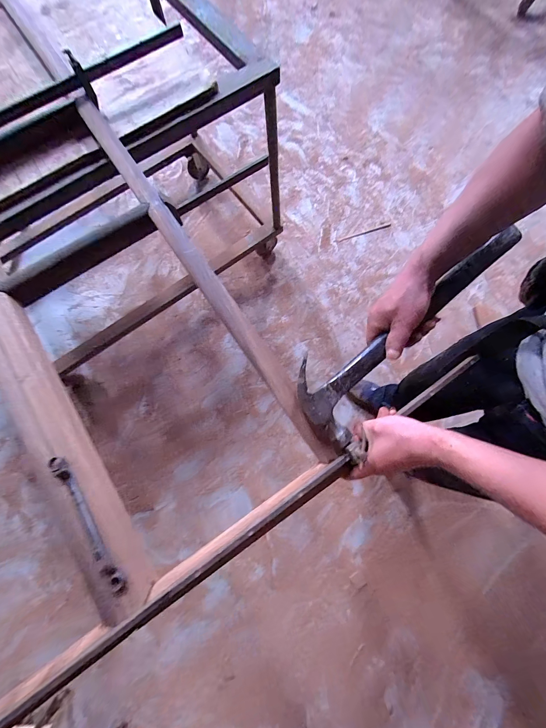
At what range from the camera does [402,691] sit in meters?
0.94

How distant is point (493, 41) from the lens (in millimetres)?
1608

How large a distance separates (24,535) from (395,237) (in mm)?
1974

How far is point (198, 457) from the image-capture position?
1.13m

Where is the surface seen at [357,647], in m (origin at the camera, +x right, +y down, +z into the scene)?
(0.294, 0.981, 0.987)

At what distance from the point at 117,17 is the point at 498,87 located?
1.93 meters

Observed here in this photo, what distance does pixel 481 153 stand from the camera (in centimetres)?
143.2

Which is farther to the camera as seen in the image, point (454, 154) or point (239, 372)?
point (454, 154)

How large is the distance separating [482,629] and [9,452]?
1.90 m

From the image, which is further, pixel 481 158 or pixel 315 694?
pixel 481 158

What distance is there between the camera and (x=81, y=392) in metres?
1.15

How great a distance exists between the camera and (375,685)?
951 millimetres

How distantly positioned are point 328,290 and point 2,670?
1.80 meters

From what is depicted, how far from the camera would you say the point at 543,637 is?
972 mm

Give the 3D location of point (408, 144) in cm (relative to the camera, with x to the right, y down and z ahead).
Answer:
(70.7, -114.8, 149.1)

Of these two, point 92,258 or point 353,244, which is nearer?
point 92,258

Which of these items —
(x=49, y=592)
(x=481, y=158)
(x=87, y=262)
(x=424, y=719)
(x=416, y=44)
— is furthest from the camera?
(x=416, y=44)

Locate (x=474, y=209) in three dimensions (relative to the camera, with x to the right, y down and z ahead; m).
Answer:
(0.242, -0.186, 0.342)

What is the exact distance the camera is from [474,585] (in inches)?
39.86

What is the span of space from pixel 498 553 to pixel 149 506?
1282 millimetres

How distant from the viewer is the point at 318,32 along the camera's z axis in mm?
1687

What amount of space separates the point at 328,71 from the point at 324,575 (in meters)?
2.49

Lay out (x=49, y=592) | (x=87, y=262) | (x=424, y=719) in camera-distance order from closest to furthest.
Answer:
(x=87, y=262) → (x=424, y=719) → (x=49, y=592)
